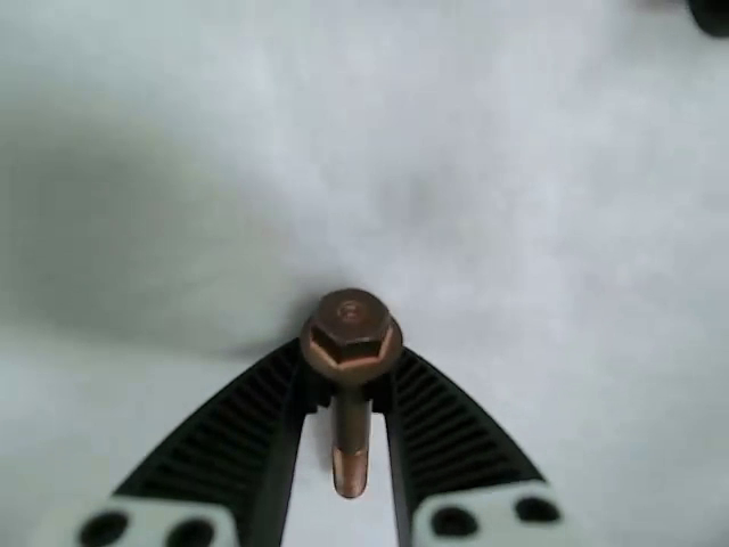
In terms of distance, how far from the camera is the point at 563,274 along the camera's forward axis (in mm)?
130

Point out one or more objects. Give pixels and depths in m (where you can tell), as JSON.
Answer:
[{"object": "white desk", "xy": [548, 171], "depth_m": 0.113}, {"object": "bolt", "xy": [351, 339]}]

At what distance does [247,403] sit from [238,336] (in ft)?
0.110

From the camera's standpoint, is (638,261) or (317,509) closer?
(638,261)

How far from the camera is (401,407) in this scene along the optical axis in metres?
0.103

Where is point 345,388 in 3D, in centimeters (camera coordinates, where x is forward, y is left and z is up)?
(11.6, 0.4, -2.6)

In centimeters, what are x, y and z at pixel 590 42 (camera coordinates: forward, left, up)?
(9.9, -4.3, 4.4)

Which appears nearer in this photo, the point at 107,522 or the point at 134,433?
the point at 107,522

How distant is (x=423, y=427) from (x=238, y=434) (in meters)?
0.035

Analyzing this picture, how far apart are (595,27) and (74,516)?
12.0 centimetres

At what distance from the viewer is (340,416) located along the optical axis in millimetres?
125

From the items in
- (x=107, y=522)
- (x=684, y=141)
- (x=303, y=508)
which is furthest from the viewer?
(x=303, y=508)

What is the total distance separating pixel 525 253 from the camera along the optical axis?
12.6 cm

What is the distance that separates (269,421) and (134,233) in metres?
0.053

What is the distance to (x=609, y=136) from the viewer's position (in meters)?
0.109

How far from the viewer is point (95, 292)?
0.124 m

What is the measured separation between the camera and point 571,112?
0.347 feet

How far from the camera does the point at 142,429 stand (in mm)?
150
